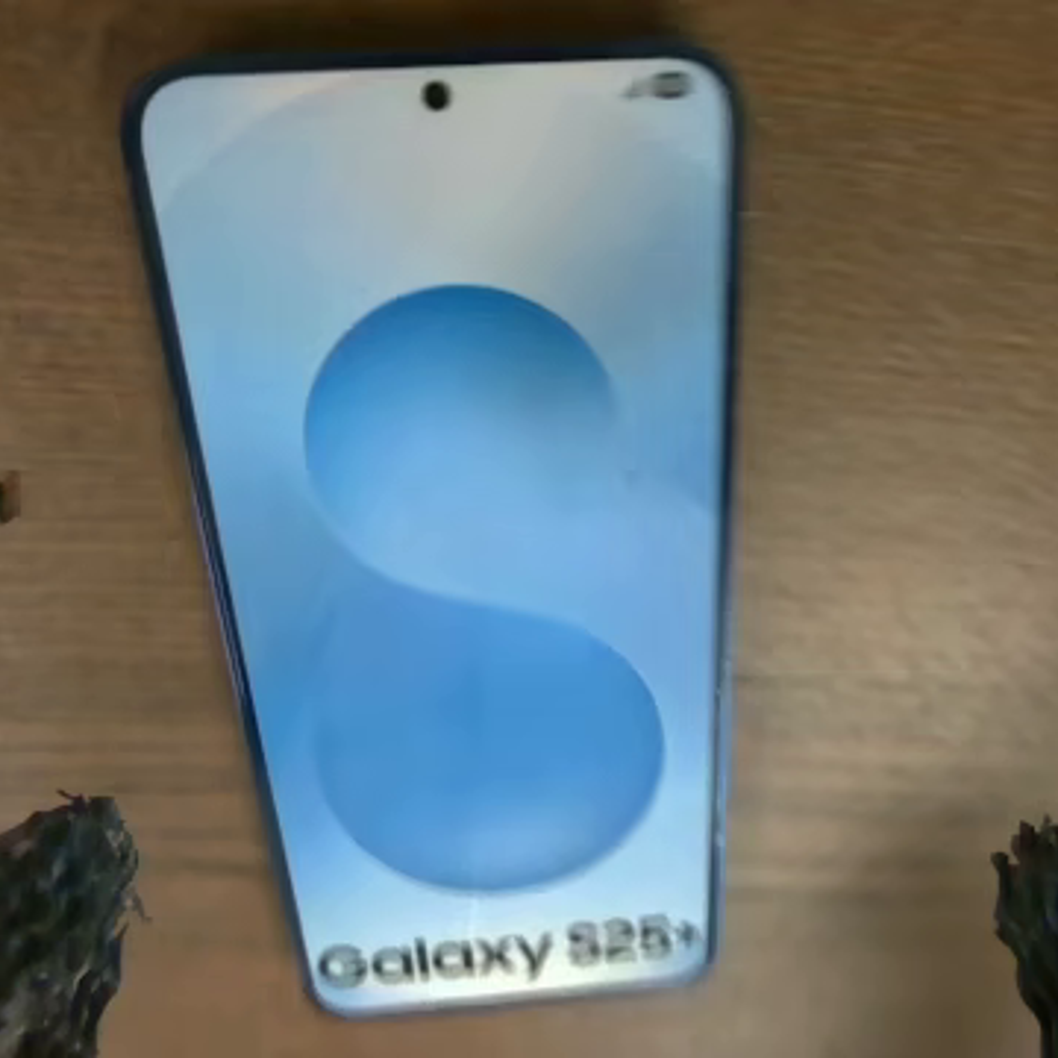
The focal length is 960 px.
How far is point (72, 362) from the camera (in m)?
0.13
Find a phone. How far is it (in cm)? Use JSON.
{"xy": [439, 224], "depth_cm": 12.2}
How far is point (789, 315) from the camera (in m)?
0.14
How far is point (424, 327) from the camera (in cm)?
12.7
